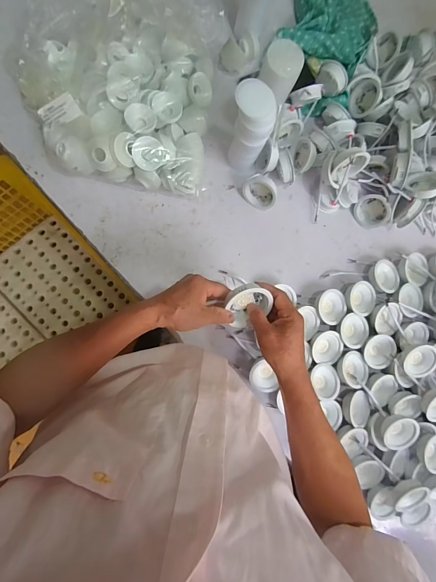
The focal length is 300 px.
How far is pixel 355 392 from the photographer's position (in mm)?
601

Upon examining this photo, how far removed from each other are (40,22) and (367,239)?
768mm

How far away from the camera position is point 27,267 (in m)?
1.259

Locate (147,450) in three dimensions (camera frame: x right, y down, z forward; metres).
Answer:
(-0.058, 0.131, 0.246)

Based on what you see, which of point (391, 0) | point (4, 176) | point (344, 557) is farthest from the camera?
point (4, 176)

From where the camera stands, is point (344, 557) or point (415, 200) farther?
point (415, 200)

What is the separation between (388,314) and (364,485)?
0.352m

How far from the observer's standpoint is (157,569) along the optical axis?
165 millimetres

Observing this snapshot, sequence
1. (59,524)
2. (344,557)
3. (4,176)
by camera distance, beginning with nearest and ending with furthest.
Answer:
(59,524) → (344,557) → (4,176)

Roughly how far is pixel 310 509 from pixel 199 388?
0.207 m

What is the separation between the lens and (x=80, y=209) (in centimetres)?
60.2

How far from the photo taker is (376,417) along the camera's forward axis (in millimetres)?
603

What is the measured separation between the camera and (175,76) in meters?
0.573

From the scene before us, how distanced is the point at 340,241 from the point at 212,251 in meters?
0.286

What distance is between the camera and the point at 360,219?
2.177ft

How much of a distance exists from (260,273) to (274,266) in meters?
0.035

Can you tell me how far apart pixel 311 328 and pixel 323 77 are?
530mm

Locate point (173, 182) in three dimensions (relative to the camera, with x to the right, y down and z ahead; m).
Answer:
(-0.086, -0.211, 0.582)

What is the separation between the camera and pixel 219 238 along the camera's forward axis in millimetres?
631

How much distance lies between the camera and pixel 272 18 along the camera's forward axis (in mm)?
640

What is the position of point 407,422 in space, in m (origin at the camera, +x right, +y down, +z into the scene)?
(0.368, 0.255, 0.581)

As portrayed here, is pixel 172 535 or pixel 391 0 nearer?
pixel 172 535

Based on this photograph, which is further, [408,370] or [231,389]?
[408,370]
